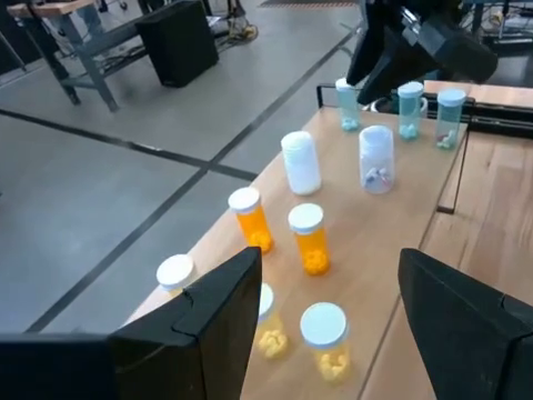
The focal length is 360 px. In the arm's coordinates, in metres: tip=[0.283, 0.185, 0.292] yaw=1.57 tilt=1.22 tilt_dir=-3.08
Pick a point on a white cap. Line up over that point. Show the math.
White cap: at (322, 321)
Where the gripper would land: below the image
Gap right in the image: about -0.016 m
Gap up in the image: about 0.041 m
Image right, in the arm's axes = (cos(yaw), sin(yaw)) = (cos(1.57), sin(1.57)) = (0.001, 1.000)
Image up, in the arm's axes = (-sin(yaw), cos(yaw)) = (-1.000, 0.001)
Move = gap right * image right + gap up * image up = -0.016 * (0.001, 1.000) + 0.041 * (-1.000, 0.001) = (-0.041, -0.016) m
New position = tip + move = (0.283, 0.185) + (-0.041, -0.016) = (0.242, 0.169) m
Length of the move = sqrt((-0.041)^2 + (-0.016)^2) = 0.044 m
Already lined up (within 0.02 m)? 0.044 >= 0.02, so no
